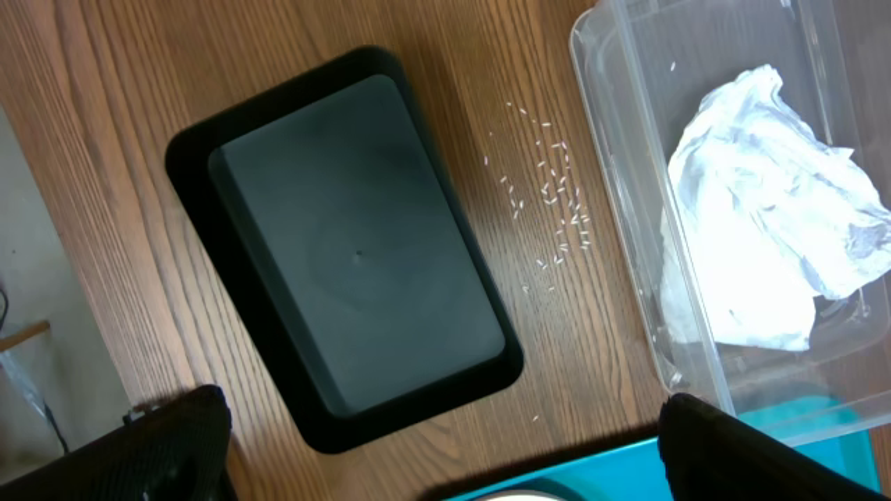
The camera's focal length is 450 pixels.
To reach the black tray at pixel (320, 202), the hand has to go left.
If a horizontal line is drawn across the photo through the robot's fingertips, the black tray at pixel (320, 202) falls above it.
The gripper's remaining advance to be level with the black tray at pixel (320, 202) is 27.6 cm.
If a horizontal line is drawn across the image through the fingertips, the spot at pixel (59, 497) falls below it.
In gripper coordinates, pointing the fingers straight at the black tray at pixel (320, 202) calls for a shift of 10.2 cm left and 5.3 cm down.
